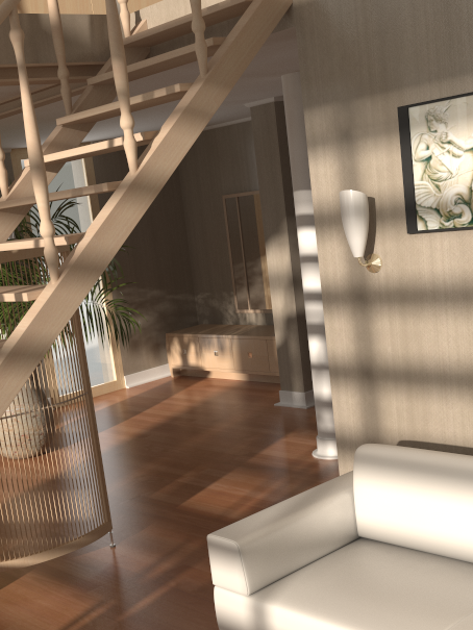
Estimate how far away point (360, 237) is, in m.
3.71
